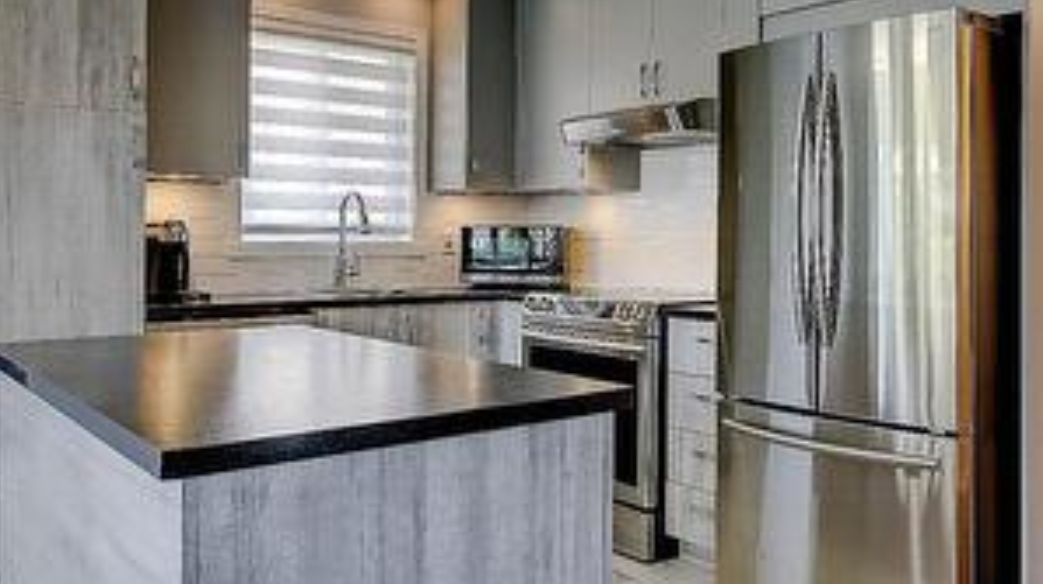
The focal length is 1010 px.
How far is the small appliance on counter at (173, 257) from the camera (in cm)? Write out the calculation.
Opposite edges: (164, 220), (171, 306)
Physical span ≈ 33.9 cm
Apparent span = √((171 - 164)² + (306 - 220)²) = 86 px
Distance = focal length × physical span / apparent span = 1010 × 33.9 / 86 = 398.1 cm
